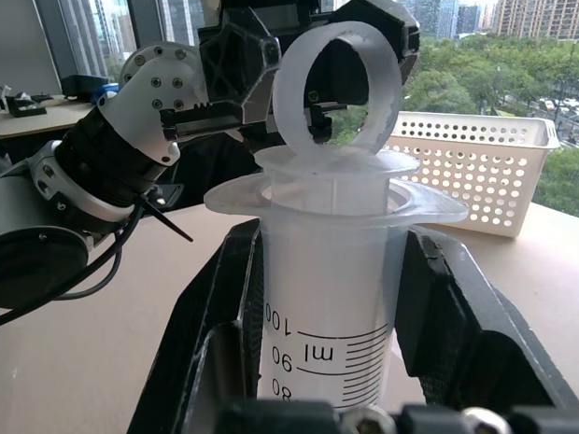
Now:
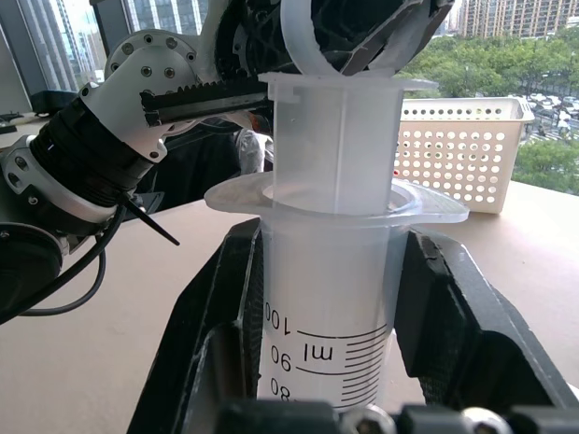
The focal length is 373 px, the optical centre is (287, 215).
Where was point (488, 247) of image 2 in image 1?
[500, 274]
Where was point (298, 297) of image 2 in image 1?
moved
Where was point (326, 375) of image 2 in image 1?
moved
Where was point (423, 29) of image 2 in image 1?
moved
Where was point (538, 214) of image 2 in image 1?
[555, 242]
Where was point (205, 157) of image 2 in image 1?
[226, 153]
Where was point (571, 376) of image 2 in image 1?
hidden
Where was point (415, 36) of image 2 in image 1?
moved
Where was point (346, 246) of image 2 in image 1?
moved
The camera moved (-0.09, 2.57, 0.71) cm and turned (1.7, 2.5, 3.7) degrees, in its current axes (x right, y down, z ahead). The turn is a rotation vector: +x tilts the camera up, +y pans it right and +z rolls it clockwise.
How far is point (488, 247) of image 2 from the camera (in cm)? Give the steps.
In image 1: (500, 274)
Lens distortion: small
Without the rotation = (500, 274) rotated by (-1.7, -2.5, -3.7) degrees = (483, 271)
Parallax in y = 271 - 247 = 24 px
Pixels from centre = 271 - 215 = 56 px
Depth = (focal length · move down - pixels from centre · move ahead) / parallax = (373 · 2.57 - 56 · 0.71) / 24 = (958.61 - 39.76) / 24 = 918.85 / 24 = 38.3 cm
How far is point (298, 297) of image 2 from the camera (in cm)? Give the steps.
In image 1: it moved, so can't triangulate
Depth ≈ 8.5 cm
